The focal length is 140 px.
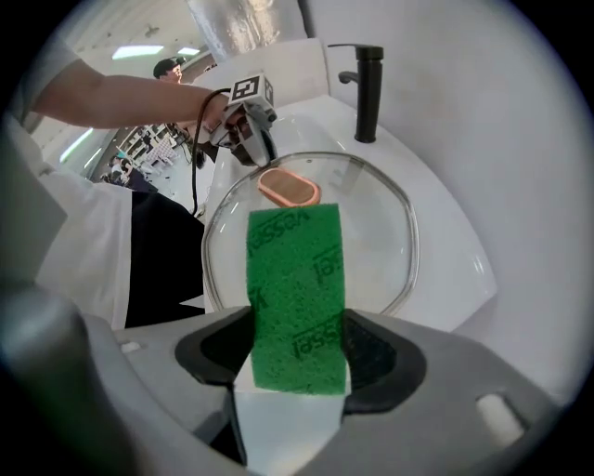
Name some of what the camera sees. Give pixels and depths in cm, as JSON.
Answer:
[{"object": "sponge", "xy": [298, 297], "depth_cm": 8.8}, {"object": "lid", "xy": [372, 231], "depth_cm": 17.4}]

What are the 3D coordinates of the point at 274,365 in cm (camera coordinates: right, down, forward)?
(-1.6, 8.8, 7.6)

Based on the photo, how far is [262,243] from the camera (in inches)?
3.71

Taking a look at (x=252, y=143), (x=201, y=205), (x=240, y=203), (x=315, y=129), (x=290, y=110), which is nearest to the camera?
(x=252, y=143)

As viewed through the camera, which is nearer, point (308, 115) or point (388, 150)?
point (388, 150)

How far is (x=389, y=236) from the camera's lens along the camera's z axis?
16.5 cm

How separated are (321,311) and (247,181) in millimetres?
260

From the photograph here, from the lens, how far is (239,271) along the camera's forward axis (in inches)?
7.36

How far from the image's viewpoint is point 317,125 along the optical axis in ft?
1.006

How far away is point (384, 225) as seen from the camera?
172 mm

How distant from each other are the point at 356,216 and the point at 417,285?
4.67 inches

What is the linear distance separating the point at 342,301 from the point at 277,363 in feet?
0.206

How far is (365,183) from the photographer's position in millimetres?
205

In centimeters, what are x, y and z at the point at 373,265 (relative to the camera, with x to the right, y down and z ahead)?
(9.3, 3.4, 15.6)

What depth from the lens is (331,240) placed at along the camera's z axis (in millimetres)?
93

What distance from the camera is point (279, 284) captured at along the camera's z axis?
3.52 inches

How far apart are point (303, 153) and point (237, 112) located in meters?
0.140

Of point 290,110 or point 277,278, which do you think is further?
point 290,110
